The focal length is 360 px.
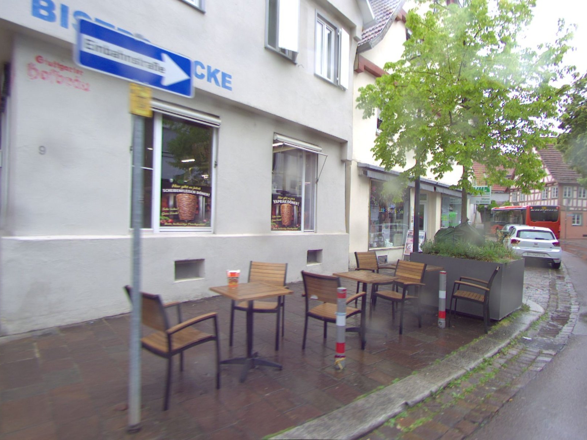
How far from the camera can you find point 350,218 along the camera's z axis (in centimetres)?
1055

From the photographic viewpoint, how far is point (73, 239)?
15.7 feet

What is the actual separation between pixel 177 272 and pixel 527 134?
18.7ft

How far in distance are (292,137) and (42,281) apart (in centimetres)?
529

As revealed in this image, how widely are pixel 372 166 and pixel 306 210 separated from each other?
133 inches

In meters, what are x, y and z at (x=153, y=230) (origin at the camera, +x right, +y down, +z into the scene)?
(-2.22, 0.17, 5.80)

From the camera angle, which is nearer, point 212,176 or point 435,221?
point 212,176

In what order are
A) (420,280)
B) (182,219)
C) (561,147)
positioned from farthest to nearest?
(561,147), (182,219), (420,280)

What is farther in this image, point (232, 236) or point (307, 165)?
point (307, 165)

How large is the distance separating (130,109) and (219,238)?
13.7 ft

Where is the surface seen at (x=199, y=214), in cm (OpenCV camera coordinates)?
(-166, -9, 644)

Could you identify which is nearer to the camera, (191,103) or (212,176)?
(191,103)

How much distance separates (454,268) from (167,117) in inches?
189

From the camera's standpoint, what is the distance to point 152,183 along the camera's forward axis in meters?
5.77

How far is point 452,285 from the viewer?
5.66 metres

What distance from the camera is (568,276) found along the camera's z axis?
10219mm

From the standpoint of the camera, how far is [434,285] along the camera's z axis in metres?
5.38

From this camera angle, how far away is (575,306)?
21.7ft

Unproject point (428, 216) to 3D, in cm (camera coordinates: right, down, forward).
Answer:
(573, -14, 1518)

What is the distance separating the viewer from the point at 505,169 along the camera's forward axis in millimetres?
6597

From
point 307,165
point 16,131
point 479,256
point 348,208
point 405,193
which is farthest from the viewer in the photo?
point 405,193

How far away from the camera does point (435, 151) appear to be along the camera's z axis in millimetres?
5682

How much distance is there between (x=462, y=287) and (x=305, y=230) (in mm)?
3798
